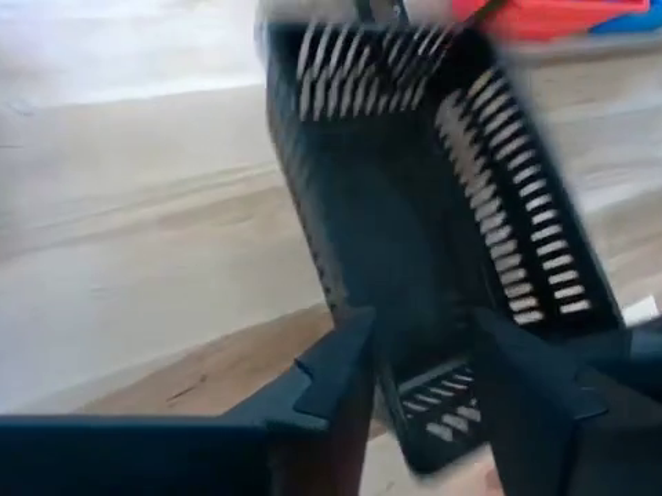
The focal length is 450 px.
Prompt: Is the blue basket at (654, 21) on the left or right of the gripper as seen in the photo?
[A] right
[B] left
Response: [A] right

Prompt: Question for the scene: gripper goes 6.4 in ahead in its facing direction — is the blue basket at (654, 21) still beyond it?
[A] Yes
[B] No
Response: [A] Yes

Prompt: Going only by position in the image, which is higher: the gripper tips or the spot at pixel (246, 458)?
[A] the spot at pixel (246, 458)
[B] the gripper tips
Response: [B] the gripper tips

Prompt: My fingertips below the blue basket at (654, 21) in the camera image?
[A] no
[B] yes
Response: [B] yes

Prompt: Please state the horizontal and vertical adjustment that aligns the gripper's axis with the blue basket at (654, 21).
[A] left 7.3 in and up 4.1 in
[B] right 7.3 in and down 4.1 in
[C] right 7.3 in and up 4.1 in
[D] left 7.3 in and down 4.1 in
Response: [C] right 7.3 in and up 4.1 in

